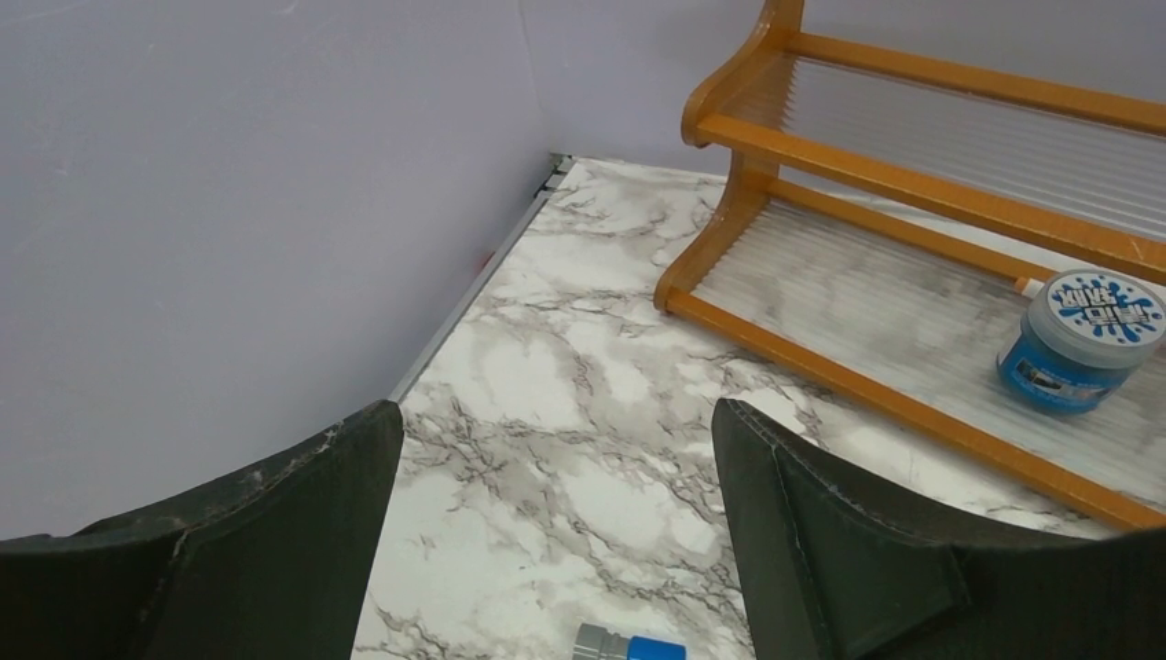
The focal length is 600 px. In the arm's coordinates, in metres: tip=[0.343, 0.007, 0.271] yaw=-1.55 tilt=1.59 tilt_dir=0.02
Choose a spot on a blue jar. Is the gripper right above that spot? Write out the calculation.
Blue jar: at (1088, 343)
Where the gripper would land: (618, 658)
Offset right in the picture ~ 0.281 m
Offset up in the picture ~ 0.134 m
Picture right, in the arm's axes = (cos(yaw), sin(yaw)) = (cos(-1.55), sin(-1.55)) = (0.021, -1.000)
Picture up, in the arm's axes = (-sin(yaw), cos(yaw)) = (1.000, 0.021)
Move = offset right * picture right + offset up * picture up = 0.281 * (0.021, -1.000) + 0.134 * (1.000, 0.021) = (0.140, -0.278) m
New position = tip + move = (0.343, 0.007) + (0.140, -0.278) = (0.483, -0.271) m
Distance to move = sqrt(0.140**2 + (-0.278)**2) = 0.311 m
Lined up (within 0.02 m)? 0.311 >= 0.02, so no
